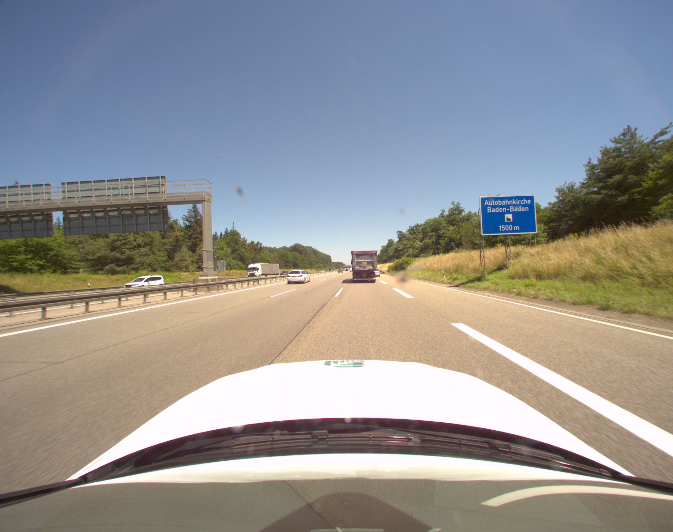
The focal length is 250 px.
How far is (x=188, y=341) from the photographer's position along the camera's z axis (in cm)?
563

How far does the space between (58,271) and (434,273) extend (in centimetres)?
5309

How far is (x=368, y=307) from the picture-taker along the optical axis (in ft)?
32.6

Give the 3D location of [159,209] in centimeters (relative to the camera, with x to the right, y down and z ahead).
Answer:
(-1510, -451, 2095)

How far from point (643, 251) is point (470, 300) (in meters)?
6.37

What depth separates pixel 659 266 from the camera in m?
8.39

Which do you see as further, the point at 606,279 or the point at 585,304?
the point at 606,279

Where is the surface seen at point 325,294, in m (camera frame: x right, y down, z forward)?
(-0.95, 1.79, 15.13)

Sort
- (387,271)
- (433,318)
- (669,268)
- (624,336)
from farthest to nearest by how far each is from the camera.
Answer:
1. (387,271)
2. (669,268)
3. (433,318)
4. (624,336)

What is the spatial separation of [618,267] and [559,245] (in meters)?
5.28

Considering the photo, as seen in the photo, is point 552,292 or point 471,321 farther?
point 552,292

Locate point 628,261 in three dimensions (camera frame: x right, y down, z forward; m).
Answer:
(11.17, -0.13, 9.80)

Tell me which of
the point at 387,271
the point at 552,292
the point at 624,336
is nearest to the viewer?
the point at 624,336

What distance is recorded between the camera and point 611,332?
5.58 m

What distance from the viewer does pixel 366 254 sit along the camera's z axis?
80.7 feet

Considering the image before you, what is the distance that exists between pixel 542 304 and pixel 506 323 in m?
4.62

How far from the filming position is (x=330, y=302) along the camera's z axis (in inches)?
456

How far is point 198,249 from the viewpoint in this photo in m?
75.2

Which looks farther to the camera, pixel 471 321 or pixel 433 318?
pixel 433 318

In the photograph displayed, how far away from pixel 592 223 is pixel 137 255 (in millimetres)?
75509

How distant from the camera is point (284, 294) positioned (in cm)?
1570

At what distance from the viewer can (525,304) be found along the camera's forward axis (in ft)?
31.9

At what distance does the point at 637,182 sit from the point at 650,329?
107 ft
